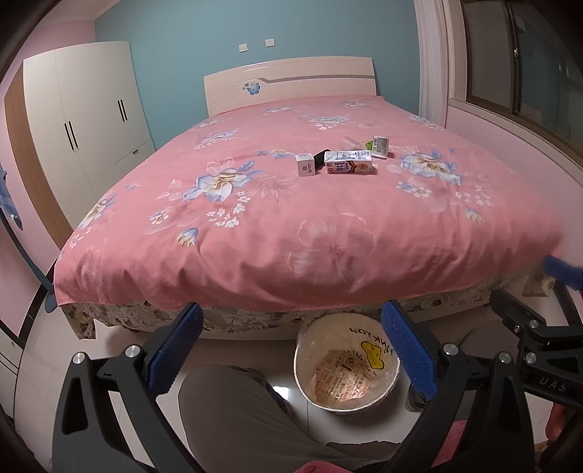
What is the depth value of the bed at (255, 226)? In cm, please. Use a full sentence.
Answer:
The camera sees the bed at (255, 226) at a depth of 41.0 cm.
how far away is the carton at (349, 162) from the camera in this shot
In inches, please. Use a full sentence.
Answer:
Looking through the camera, the carton at (349, 162) is about 20.3 in away.
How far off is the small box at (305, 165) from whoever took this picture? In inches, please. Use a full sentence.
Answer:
In this image, the depth of the small box at (305, 165) is roughly 20.8 in.
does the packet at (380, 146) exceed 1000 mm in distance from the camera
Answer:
no
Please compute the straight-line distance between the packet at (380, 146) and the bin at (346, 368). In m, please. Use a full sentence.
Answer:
The estimated distance from the bin at (346, 368) to the packet at (380, 146) is 0.713 m.
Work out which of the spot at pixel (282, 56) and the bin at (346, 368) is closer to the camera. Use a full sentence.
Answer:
Of the spot at pixel (282, 56) and the bin at (346, 368), the lower depth value goes to the bin at (346, 368).
